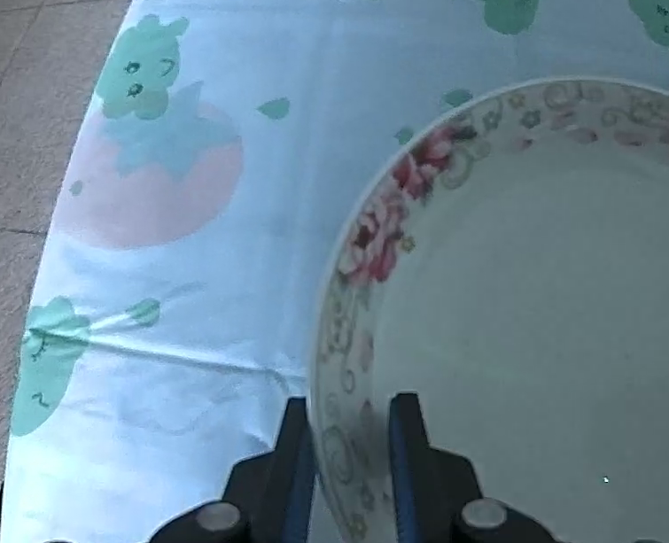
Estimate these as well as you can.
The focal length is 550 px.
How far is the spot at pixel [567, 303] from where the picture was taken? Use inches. 5.7
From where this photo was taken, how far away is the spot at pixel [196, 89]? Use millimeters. 229
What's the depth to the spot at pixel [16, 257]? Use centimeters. 112.8
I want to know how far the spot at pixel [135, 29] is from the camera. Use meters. 0.245
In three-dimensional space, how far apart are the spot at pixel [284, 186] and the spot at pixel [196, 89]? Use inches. 2.6
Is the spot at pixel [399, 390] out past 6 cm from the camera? yes
